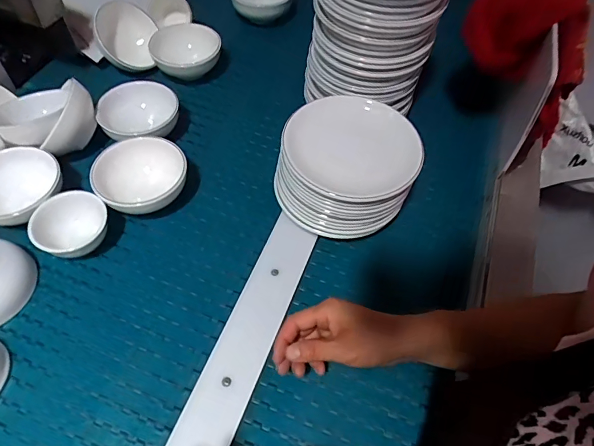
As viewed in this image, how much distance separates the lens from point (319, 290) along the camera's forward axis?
1.648ft

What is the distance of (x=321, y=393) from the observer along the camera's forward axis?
1.432 ft

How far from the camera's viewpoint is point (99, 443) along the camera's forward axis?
1.305 feet

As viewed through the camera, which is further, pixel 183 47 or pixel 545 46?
pixel 183 47

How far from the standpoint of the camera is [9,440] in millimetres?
395

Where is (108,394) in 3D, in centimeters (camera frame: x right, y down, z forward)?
(-19.2, 17.5, 42.3)

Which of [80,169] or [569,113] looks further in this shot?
[569,113]

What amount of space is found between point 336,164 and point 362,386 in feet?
0.817

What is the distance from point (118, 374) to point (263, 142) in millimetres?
370

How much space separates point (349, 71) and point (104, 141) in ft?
1.169

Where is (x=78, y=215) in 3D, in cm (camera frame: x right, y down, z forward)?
(-27.0, -1.0, 51.0)

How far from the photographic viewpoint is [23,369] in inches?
16.93

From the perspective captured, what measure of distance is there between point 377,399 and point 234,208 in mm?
291

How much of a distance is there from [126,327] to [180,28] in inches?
19.64

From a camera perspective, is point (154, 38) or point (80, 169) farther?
point (154, 38)

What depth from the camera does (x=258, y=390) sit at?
0.433m

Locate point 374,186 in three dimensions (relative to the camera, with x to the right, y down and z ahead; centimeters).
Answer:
(8.7, -4.1, 47.5)

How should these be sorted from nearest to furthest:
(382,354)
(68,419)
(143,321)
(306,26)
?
(382,354) < (68,419) < (143,321) < (306,26)

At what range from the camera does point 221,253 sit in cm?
52.0

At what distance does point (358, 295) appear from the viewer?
503 millimetres

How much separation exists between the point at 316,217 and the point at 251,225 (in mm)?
95

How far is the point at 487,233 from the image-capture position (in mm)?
509

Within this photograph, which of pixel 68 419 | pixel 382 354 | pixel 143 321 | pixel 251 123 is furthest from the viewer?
pixel 251 123
